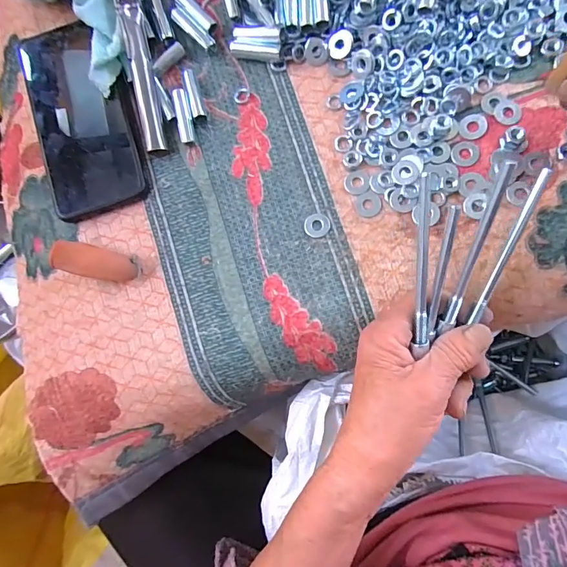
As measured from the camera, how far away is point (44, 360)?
0.322 metres

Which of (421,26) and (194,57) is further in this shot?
(194,57)

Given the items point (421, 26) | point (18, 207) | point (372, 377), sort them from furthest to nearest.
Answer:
1. point (18, 207)
2. point (421, 26)
3. point (372, 377)

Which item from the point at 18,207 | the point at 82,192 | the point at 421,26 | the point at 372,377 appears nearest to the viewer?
the point at 372,377

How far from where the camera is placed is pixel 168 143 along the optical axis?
31.7cm

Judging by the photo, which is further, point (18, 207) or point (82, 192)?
point (18, 207)

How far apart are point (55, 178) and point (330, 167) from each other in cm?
21.7

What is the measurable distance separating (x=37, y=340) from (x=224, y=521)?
243mm

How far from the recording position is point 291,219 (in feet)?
0.984

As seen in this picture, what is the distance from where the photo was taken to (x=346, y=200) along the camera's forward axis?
11.65 inches

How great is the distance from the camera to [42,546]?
1.851 ft

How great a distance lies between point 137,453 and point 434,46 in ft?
1.275

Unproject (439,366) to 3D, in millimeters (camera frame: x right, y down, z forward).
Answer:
(88, 47, 222)

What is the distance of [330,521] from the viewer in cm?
22.3

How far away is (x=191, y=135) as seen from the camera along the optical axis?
0.311 meters

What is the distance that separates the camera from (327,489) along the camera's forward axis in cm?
22.5

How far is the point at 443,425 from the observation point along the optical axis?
0.392 m

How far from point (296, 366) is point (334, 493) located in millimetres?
95

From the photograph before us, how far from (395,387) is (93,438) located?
0.240 meters

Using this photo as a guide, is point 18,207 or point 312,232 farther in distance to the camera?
point 18,207

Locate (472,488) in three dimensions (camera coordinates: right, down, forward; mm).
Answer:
(148, 160, 308)

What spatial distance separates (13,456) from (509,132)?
57.3cm

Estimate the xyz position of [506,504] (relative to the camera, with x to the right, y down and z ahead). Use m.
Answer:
(0.164, 0.163, 0.291)
